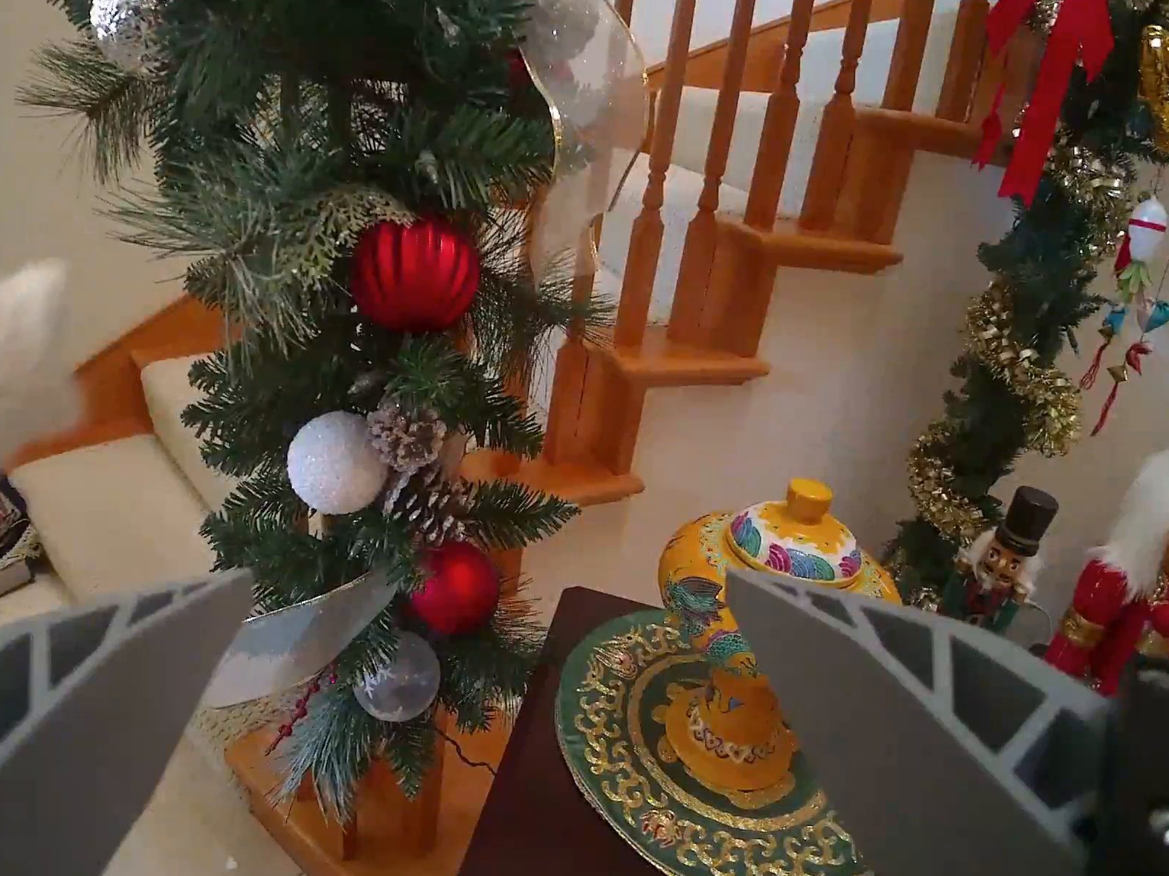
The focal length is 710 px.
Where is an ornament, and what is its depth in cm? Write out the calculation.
Position in the image: (338, 473)
Endpoints: (314, 418), (354, 511)
Size in the image = √((354 − 314)² + (511 − 418)²) = 101 px
Actual size ≈ 6.7 cm
Depth = focal length × actual size / size in the image = 710 × 6.7 / 101 = 47.1 cm
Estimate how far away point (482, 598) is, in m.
0.54
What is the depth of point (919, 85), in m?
0.96
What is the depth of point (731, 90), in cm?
96.0
